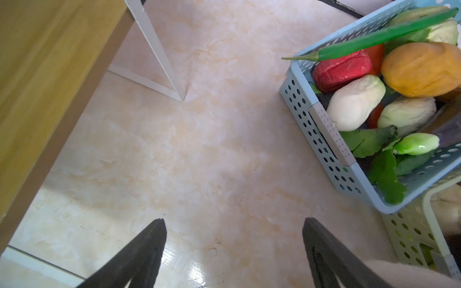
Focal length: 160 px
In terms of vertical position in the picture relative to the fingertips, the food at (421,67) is further up.
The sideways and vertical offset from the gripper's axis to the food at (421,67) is 24.1 cm to the right and 7.0 cm up.
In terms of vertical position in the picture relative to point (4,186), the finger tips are further down.
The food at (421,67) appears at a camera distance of 20.2 cm.
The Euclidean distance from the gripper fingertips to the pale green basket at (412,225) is 27.2 cm.
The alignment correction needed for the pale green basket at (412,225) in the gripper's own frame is 23.9 cm to the right and 10.6 cm down.
